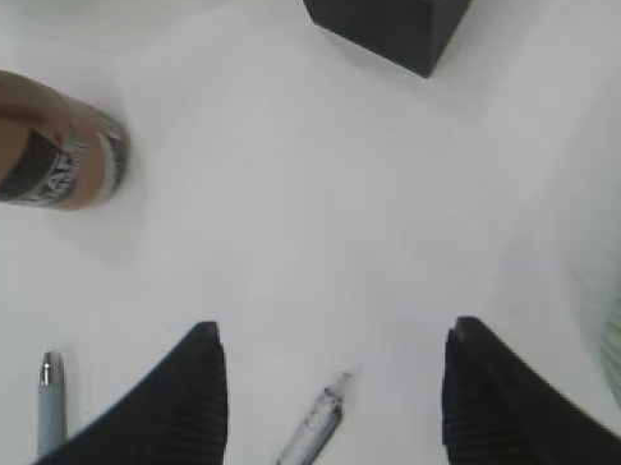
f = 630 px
| Euclidean the grey pen at 298,452–point 46,410 | 132 millimeters |
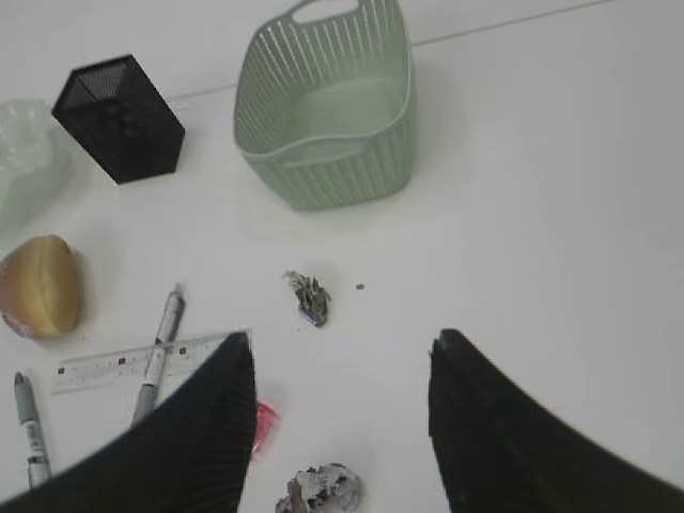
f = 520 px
| Euclidean the basket at 342,172–the paper scraps at 308,298 | 105 millimeters |
